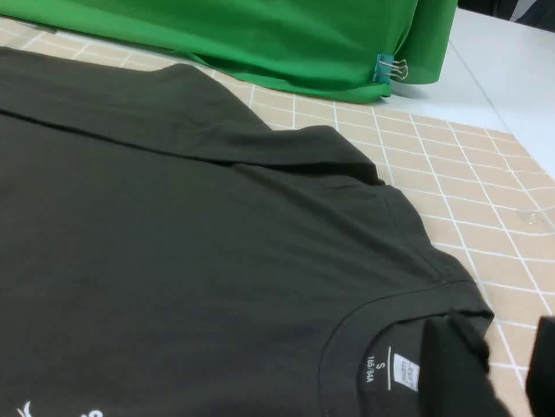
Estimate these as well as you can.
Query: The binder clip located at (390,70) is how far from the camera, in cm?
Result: Roughly 66.5 centimeters.
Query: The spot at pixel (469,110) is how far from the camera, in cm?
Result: Roughly 70.7 centimeters.
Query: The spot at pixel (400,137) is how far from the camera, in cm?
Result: Roughly 58.3 centimeters.
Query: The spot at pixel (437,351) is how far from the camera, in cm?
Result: Roughly 9.7 centimeters.
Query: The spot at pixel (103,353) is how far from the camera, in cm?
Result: Roughly 27.7 centimeters.
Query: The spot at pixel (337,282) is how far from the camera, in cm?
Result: Roughly 35.7 centimeters.
